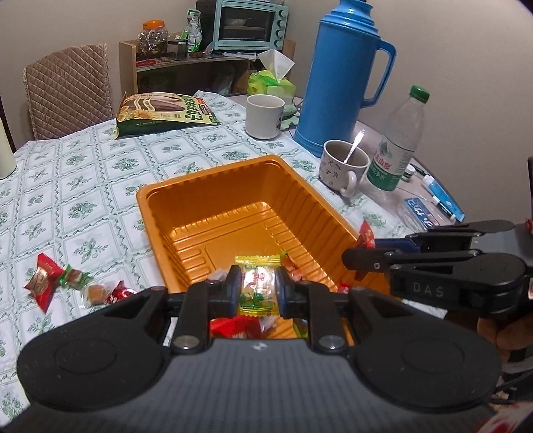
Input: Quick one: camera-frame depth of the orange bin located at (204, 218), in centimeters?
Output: 34.4
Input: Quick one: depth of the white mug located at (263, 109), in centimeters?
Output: 47.5
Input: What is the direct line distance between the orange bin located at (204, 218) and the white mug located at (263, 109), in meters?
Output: 0.268
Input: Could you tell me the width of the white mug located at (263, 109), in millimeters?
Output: 76
